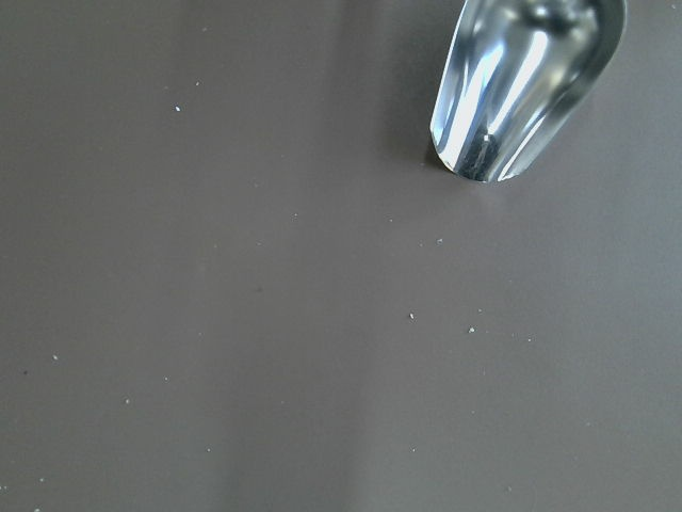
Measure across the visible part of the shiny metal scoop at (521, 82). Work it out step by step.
Actual size ≈ 9.1 cm
Endpoints: (445, 62), (583, 99)
Apparent size = √((583 - 445)² + (99 - 62)²) = 143 px
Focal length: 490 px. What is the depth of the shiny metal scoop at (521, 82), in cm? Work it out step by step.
Depth = focal length × actual size / apparent size = 490 × 9.1 / 143 = 31.2 cm
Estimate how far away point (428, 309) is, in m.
0.330
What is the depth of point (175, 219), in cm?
35.3
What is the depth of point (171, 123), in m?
0.361
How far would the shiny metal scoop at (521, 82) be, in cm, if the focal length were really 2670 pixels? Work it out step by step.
Depth = focal length × actual size / apparent size = 2670 × 9.1 / 143 = 169.9 cm
